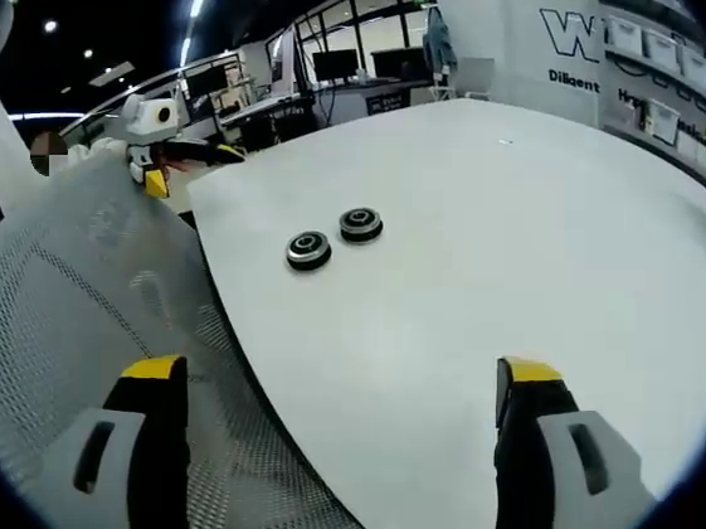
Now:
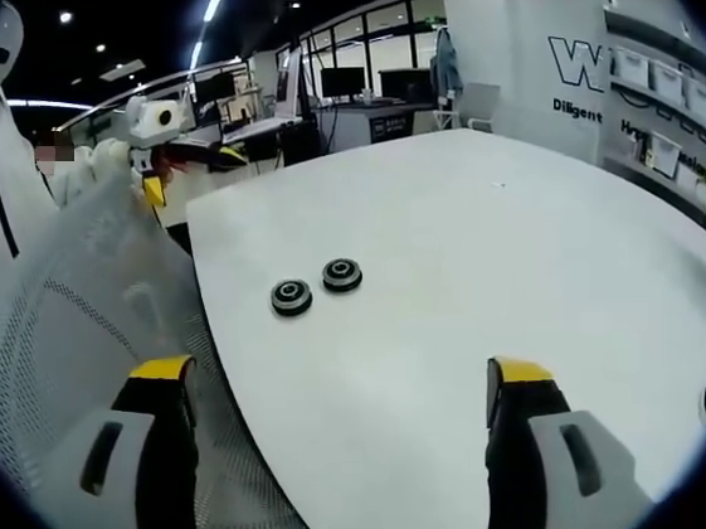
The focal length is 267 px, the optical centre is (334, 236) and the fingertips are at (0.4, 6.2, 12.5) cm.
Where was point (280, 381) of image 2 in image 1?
[300, 341]
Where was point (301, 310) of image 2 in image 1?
[319, 263]
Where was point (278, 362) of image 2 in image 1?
[297, 320]
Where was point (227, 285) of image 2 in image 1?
[235, 250]
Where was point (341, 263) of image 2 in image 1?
[359, 212]
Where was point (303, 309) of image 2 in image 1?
[322, 261]
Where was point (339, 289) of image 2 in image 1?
[358, 238]
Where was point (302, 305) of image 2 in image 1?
[320, 257]
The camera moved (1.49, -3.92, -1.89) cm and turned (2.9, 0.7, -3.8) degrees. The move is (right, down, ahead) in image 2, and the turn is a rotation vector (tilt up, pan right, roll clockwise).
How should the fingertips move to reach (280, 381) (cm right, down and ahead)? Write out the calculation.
In image 1: (300, 341)
Lens distortion: too large to triangulate
Depth ≈ 20.0 cm
Right of the camera ≈ -4.7 cm
Down from the camera ≈ 12.4 cm
Offset = (right, down, depth) - fingertips = (-4.7, 12.4, 20.0) - (0.4, 6.2, 12.5) = (-5.1, 6.2, 7.5) cm
Between the fingers? no
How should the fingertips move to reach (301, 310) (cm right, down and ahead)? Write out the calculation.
In image 1: (319, 263)
Lens distortion: too large to triangulate
Depth ≈ 26.2 cm
Right of the camera ≈ -3.4 cm
Down from the camera ≈ 7.6 cm
Offset = (right, down, depth) - fingertips = (-3.4, 7.6, 26.2) - (0.4, 6.2, 12.5) = (-3.8, 1.4, 13.7) cm
Between the fingers? no
